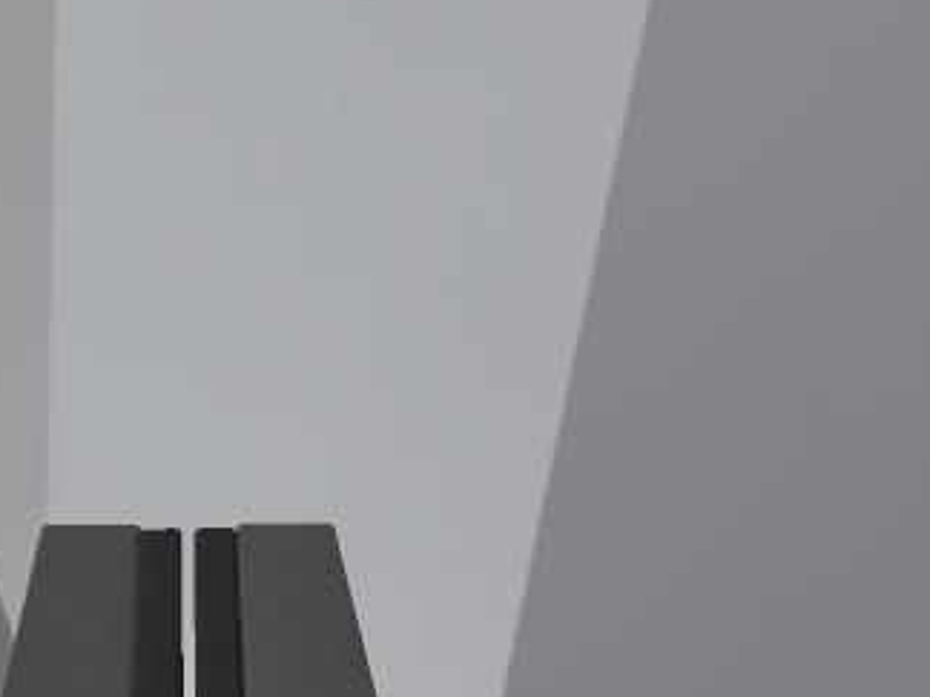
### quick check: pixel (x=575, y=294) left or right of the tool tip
Right

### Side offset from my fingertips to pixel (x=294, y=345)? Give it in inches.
0.5 inches to the right

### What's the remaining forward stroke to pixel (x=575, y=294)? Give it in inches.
3.5 inches

